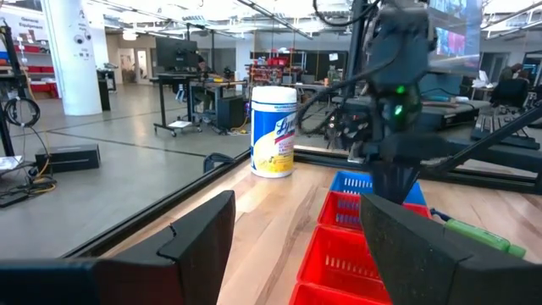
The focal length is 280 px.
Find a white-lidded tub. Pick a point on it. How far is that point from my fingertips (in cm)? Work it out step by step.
Where the fingertips would meet: at (299, 203), depth: about 11.0 cm
White-lidded tub: at (273, 130), depth: about 59.8 cm
Ahead = object depth - fingertip depth = 59.8 - 11.0 = 48.8 cm
Right of the fingertips: about -1.1 cm
Down from the fingertips: about -7.2 cm
Distance = sqrt(ahead^2 + right^2 + down^2) = sqrt(48.8^2 + (-1.1)^2 + (-7.2)^2) = 49.3 cm
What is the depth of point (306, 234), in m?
0.424
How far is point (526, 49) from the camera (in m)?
3.949
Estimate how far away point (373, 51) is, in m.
0.300
